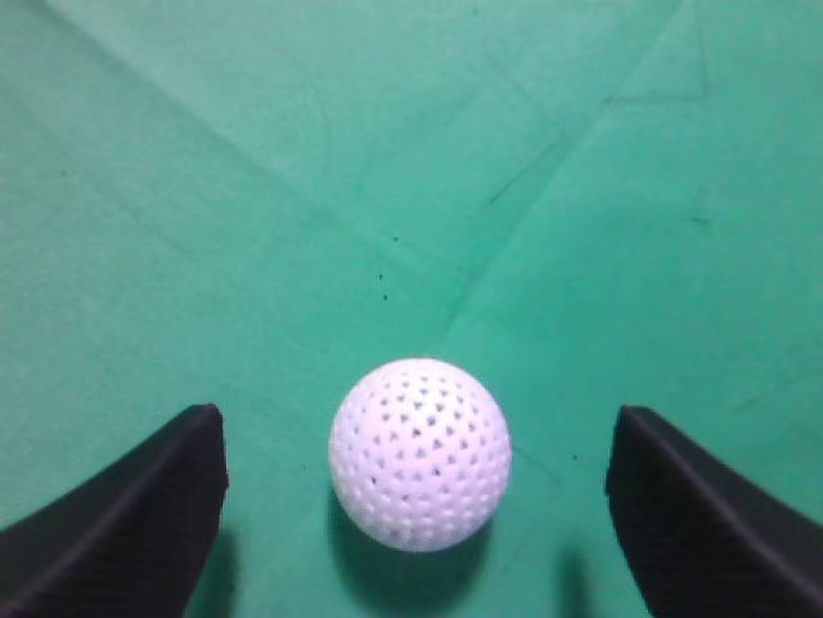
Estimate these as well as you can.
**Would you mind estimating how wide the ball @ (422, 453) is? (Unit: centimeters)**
3.8cm

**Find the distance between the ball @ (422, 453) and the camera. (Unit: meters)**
0.124m

